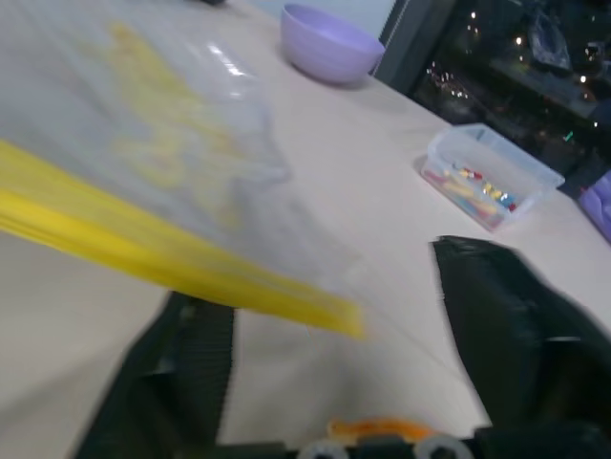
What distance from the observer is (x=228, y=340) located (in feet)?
0.251

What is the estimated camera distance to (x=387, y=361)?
179mm

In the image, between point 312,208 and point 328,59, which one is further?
point 328,59

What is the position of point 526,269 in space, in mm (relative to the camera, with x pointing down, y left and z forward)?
(8, -44, 73)

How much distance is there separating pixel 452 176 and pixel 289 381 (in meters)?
0.276

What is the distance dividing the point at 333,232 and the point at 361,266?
2.7 centimetres

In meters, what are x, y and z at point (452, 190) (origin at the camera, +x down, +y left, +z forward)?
(-0.036, -0.144, 0.359)

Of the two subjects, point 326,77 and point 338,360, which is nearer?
point 338,360

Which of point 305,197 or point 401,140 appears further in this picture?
point 401,140

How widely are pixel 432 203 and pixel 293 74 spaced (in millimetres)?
219

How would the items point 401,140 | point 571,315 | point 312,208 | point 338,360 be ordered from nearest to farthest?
point 571,315, point 338,360, point 312,208, point 401,140

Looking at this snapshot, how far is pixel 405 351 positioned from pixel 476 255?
0.122 metres

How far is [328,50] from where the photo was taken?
426 mm

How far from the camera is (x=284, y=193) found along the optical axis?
238mm

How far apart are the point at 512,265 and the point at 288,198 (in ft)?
0.564

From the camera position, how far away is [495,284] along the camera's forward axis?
0.071 meters

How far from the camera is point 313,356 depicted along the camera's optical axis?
16.3 centimetres

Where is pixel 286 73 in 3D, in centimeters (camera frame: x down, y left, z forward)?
(-17.4, 1.5, 42.5)

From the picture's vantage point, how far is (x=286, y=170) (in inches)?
10.26

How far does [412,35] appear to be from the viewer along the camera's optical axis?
78.2 cm

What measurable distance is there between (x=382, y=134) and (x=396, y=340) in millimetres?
276

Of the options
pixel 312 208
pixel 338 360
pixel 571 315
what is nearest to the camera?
pixel 571 315

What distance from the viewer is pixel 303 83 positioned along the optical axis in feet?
1.386
